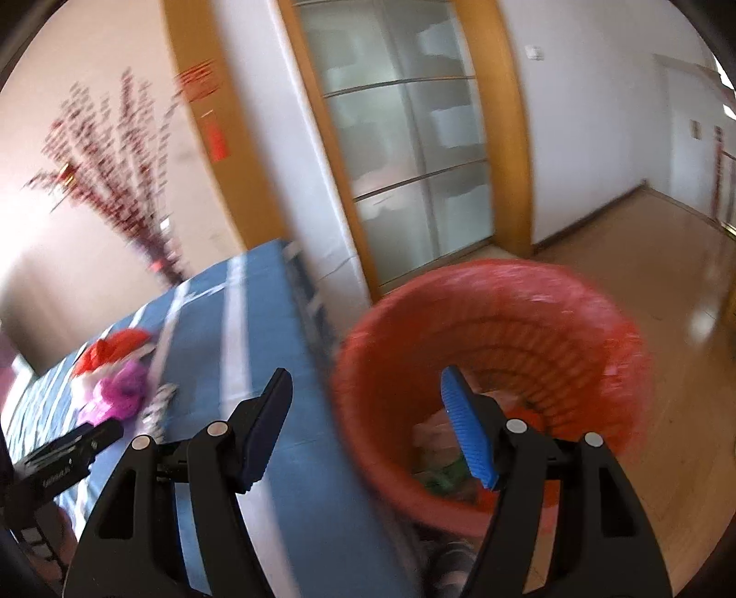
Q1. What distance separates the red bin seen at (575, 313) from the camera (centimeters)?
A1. Roughly 25.0 cm from the viewpoint.

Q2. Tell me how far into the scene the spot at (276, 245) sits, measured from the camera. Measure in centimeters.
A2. Looks like 51.2 cm.

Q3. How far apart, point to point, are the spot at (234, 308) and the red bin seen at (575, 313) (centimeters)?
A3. Best guess: 42.5 cm.

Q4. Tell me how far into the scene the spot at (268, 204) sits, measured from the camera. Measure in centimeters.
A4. Looks like 84.6 cm.

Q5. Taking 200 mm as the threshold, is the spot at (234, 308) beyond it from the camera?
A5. yes

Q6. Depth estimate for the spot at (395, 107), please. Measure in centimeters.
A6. I'd say 110.9 cm.

